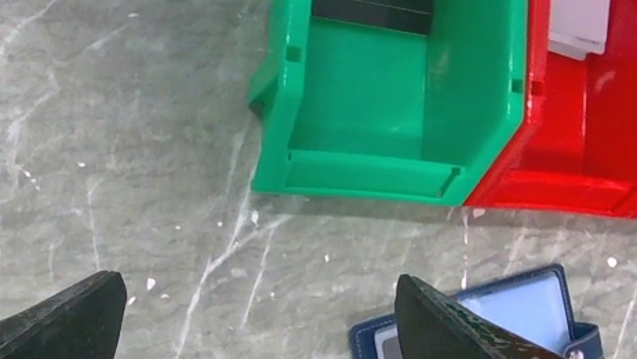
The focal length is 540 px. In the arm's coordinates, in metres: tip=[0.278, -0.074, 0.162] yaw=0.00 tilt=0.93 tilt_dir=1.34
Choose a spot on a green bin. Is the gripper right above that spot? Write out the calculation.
Green bin: at (374, 112)
Spot straight below the gripper: (207, 262)
Offset right in the picture ≈ 0.099 m
Offset up in the picture ≈ 0.088 m
Picture right, in the arm's axes = (cos(yaw), sin(yaw)) = (cos(0.00), sin(0.00)) = (1.000, 0.000)
Picture up, in the arm's axes = (-sin(yaw), cos(yaw)) = (0.000, 1.000)
Move = offset right × picture right + offset up × picture up = 0.099 × (1.000, 0.000) + 0.088 × (0.000, 1.000) = (0.099, 0.088) m
Goal = tip + move = (0.278, -0.074) + (0.099, 0.088) = (0.377, 0.014) m
Distance to move = √(0.099² + 0.088²) = 0.132 m
Lined up (within 0.02 m)? 0.132 ≥ 0.02, so no
